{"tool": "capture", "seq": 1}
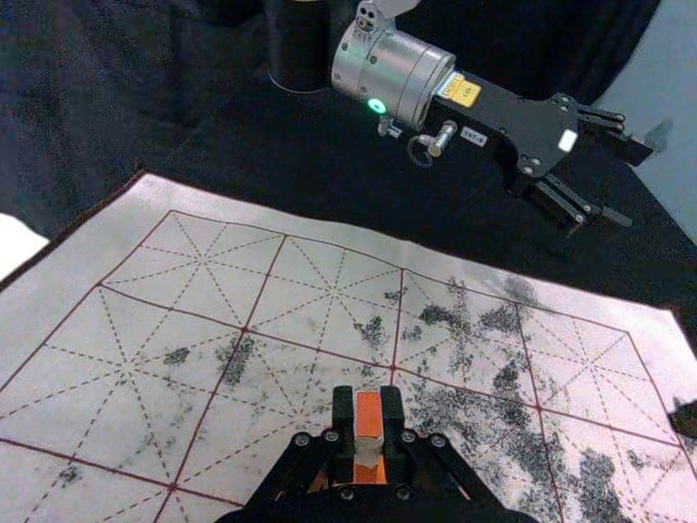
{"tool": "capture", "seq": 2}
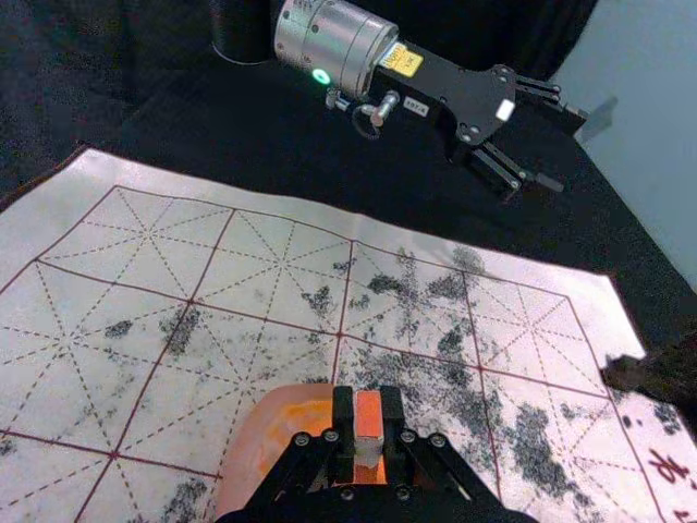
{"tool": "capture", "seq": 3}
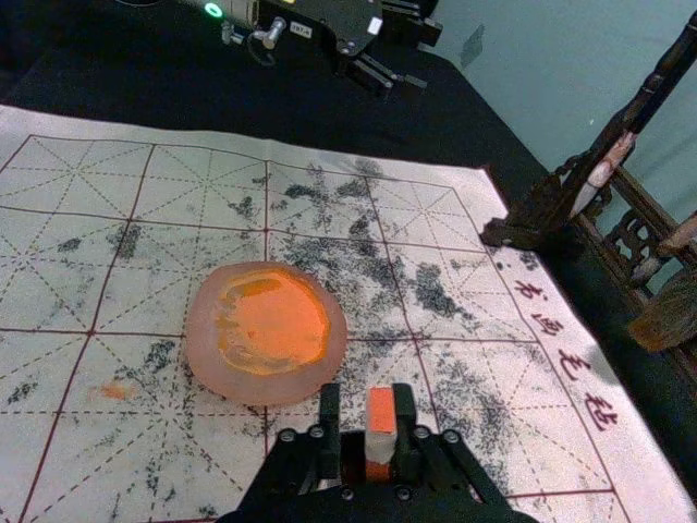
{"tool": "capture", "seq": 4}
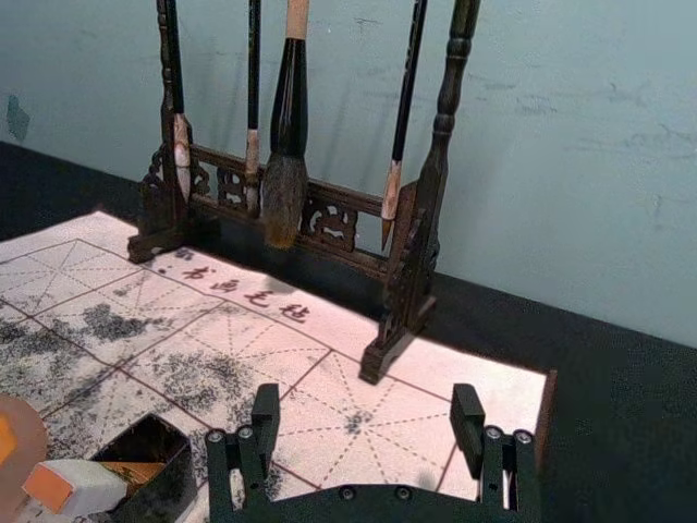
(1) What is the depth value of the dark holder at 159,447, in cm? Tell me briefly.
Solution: Roughly 20.2 cm.
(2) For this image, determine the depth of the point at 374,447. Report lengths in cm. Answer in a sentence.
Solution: I'd say 23.8 cm.
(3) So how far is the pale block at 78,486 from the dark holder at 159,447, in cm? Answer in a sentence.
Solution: The distance is about 6.4 cm.
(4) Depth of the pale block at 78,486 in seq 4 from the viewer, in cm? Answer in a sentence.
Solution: I'd estimate 13.9 cm.
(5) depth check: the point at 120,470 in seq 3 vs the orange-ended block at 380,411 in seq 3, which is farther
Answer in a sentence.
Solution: My answer is the point at 120,470 in seq 3.
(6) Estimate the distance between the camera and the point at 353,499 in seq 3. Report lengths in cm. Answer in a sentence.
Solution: That's 9.8 cm.
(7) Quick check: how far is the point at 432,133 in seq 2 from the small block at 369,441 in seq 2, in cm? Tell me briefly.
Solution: Straight line: 49.0 cm.
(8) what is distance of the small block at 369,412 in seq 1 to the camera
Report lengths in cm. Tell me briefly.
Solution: Depth: 15.1 cm.
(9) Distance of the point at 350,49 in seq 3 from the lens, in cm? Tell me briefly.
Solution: 32.9 cm, roughly.
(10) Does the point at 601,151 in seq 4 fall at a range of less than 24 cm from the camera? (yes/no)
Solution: no
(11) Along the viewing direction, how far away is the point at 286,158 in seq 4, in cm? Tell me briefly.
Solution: Looks like 29.5 cm.
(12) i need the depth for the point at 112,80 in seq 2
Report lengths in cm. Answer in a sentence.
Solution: The depth is 75.7 cm.
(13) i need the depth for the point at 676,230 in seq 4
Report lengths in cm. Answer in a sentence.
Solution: The camera is 33.0 cm from the point at 676,230 in seq 4.
